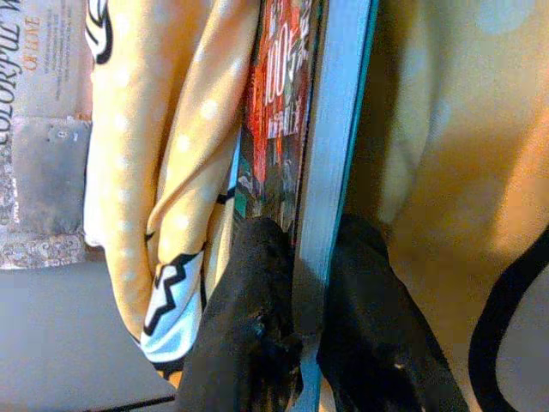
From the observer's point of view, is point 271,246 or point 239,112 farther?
point 239,112

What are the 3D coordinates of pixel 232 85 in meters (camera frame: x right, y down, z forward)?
(-0.021, -0.061, 0.178)

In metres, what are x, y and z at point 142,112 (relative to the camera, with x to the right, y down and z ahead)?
(-0.071, -0.051, 0.190)

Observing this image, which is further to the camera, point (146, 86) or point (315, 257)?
point (146, 86)

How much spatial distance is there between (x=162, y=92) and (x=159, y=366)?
195mm

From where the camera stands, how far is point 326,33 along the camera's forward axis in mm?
61

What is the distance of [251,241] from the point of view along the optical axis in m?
0.074

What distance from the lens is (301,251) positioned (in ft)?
0.229

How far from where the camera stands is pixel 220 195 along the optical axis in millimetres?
216

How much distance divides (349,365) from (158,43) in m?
0.167

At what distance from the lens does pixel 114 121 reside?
192 millimetres

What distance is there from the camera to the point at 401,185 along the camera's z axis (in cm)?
10.1

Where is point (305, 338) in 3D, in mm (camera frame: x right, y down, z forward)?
(7, 28, 73)

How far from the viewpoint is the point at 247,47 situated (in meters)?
0.172

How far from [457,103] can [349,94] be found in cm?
3.7

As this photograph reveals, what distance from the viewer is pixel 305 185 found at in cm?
6.8

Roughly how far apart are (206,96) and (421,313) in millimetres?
152

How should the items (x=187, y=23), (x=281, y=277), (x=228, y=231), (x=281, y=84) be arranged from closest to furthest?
(x=281, y=277), (x=281, y=84), (x=187, y=23), (x=228, y=231)

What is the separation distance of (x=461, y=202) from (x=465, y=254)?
0.014 meters

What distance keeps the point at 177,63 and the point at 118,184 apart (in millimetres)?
83

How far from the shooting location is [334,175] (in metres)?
0.066

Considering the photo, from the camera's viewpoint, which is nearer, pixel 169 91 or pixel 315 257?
pixel 315 257

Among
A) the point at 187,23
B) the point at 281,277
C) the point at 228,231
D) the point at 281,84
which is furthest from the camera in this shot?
the point at 228,231
